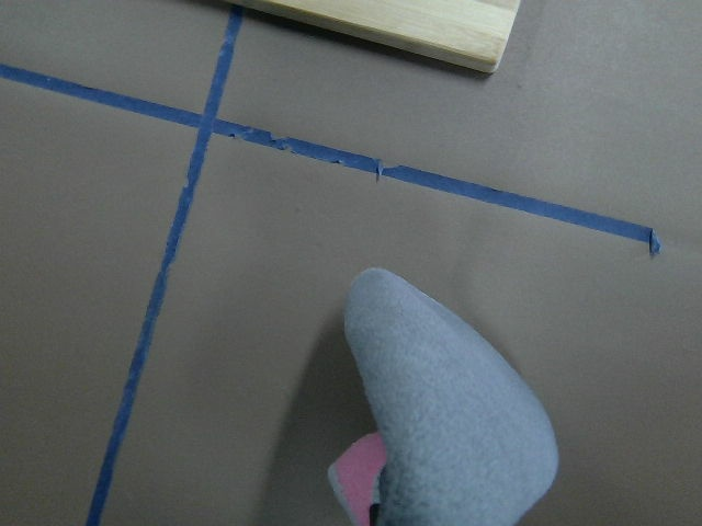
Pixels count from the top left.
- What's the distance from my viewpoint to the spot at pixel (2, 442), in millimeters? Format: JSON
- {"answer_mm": 365}
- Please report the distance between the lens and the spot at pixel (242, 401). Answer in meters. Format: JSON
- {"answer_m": 0.349}
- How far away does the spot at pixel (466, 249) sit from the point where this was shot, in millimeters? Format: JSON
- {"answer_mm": 337}
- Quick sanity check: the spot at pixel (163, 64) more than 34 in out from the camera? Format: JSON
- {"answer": false}
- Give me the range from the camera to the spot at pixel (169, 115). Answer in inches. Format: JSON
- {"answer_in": 14.2}
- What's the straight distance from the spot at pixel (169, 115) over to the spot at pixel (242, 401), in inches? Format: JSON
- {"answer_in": 8.2}
